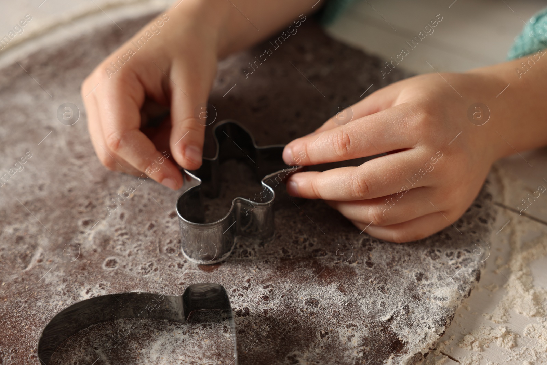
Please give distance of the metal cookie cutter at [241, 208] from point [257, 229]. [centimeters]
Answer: 1.2
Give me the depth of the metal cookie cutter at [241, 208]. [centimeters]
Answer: 22.1
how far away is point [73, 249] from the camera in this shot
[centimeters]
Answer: 23.0
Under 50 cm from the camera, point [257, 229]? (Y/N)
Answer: Y
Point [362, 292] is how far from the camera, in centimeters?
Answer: 21.4
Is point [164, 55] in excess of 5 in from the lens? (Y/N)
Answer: Y
